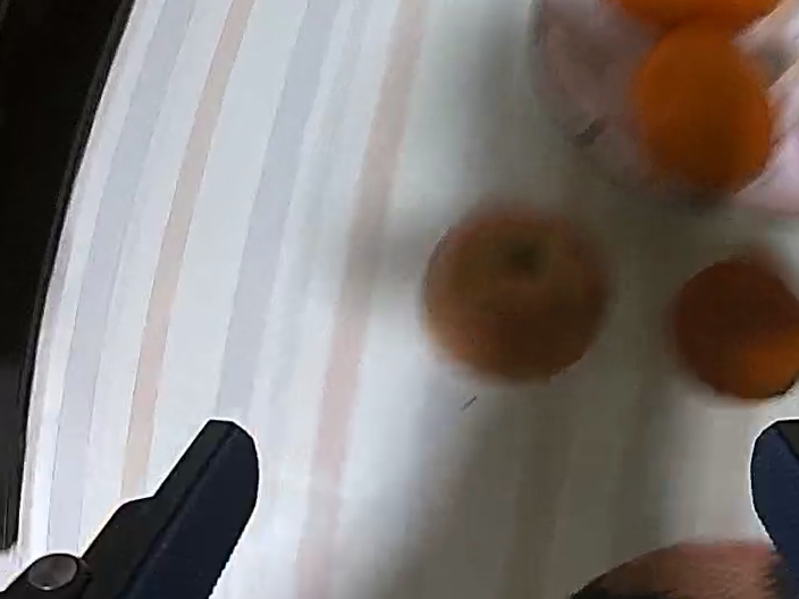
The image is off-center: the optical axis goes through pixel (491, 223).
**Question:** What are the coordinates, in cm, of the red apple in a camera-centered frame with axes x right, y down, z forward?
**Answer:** (0.4, 1.7, 21.3)

